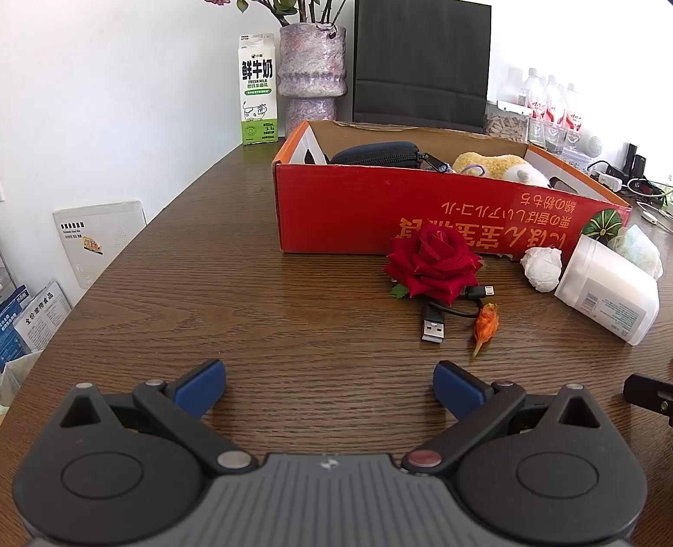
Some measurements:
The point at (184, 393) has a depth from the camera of 0.098 m.
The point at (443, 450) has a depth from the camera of 0.061 m.
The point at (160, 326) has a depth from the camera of 0.182 m.
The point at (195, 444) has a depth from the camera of 0.061 m.
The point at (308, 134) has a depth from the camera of 0.366 m.
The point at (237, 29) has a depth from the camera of 0.547 m.
